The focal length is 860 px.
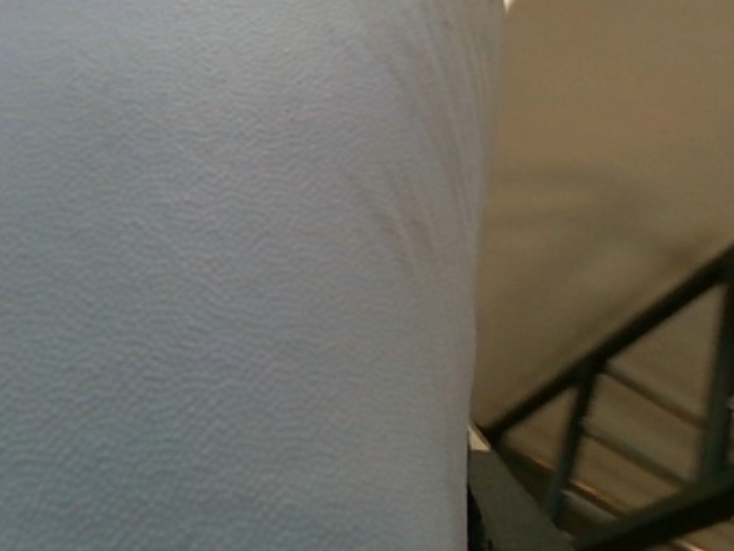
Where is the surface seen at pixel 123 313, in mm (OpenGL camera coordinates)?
(-18, -3, -63)

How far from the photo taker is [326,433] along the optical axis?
6.6cm

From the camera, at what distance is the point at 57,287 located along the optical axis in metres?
0.063

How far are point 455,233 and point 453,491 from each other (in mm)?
24

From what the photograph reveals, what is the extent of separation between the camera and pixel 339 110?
0.073 m

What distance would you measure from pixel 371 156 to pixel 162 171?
18 mm

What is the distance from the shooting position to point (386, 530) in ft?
0.221

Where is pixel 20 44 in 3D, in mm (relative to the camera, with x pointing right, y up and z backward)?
(-28, 19, -68)

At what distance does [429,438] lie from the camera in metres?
0.074

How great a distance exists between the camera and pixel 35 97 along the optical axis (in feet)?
0.218

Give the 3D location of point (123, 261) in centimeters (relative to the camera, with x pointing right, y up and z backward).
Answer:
(-1.8, 0.1, -6.4)

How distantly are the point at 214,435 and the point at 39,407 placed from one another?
13mm

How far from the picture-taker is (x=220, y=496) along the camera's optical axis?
2.41 inches

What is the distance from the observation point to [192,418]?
2.43 inches

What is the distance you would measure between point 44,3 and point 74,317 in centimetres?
2.7

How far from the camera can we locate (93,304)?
63mm
